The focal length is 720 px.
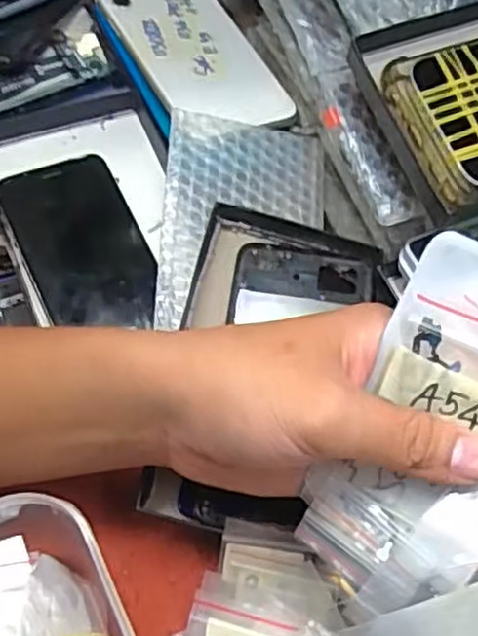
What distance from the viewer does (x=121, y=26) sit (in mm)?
462

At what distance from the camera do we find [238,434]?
0.825 feet

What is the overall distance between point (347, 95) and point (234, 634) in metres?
0.263

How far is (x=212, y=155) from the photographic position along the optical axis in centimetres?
42.0

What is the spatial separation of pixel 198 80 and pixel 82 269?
0.450 ft

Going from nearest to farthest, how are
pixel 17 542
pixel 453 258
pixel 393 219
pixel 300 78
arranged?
1. pixel 453 258
2. pixel 17 542
3. pixel 393 219
4. pixel 300 78

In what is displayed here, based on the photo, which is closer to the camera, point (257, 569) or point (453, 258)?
point (453, 258)

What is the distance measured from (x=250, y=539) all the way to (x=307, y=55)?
0.257 meters

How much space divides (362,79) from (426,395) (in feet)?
0.552

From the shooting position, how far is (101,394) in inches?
10.92

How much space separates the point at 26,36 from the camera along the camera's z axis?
1.616 ft

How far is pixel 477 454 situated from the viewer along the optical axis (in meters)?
0.248

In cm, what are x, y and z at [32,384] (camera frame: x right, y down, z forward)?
(-8.0, 2.7, 28.7)

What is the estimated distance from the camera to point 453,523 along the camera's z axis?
257 mm

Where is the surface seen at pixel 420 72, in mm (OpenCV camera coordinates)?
(84, -111, 341)

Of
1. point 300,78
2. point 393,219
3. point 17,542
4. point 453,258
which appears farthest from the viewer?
point 300,78

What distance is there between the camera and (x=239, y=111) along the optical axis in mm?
431

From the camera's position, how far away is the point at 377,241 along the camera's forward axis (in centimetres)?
40.7

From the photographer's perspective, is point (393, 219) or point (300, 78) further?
point (300, 78)

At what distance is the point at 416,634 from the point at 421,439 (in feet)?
0.234

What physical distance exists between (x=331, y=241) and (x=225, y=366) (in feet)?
0.545

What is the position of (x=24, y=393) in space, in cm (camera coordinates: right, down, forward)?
(-8.3, 3.1, 28.9)
